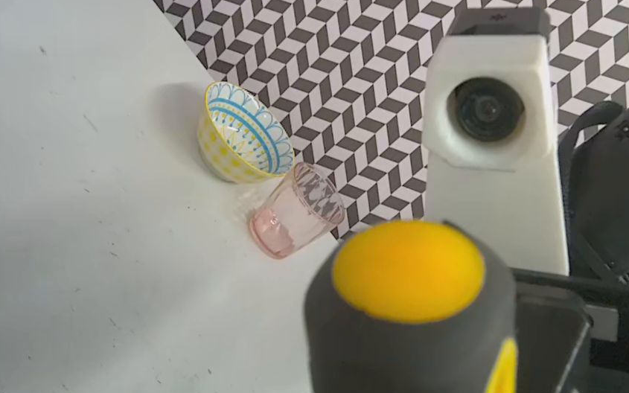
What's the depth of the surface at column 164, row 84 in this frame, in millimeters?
~574 mm

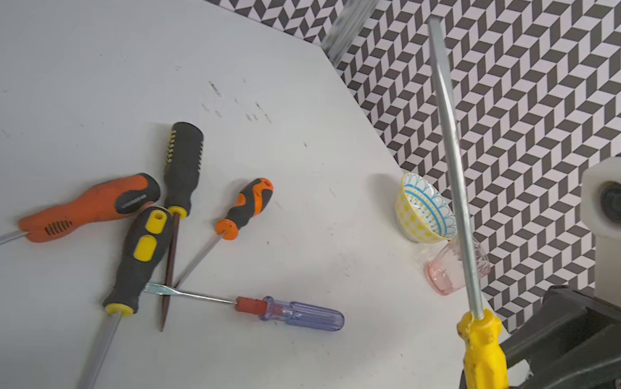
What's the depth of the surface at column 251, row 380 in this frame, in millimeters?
~293 mm

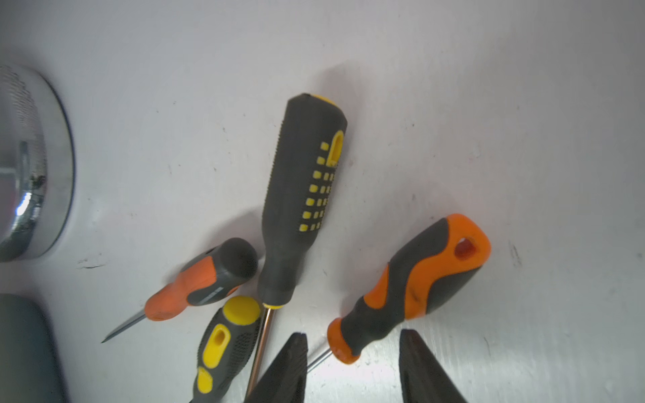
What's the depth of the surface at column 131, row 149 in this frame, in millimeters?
~157 mm

